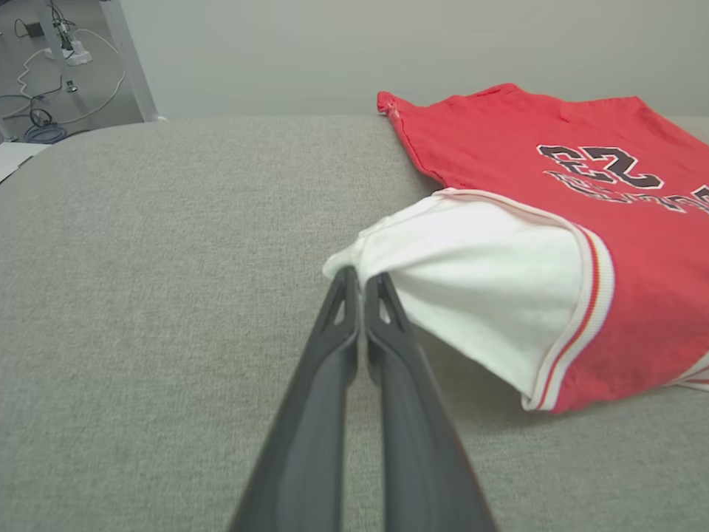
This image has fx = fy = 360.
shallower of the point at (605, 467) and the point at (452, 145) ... The point at (605, 467).
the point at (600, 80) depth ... 63.8 cm.
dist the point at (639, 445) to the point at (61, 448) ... 28.0 cm.
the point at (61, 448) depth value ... 16.4 cm.
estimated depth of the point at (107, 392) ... 18.2 cm.
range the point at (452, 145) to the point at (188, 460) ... 31.7 cm.
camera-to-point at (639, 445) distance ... 17.7 cm.
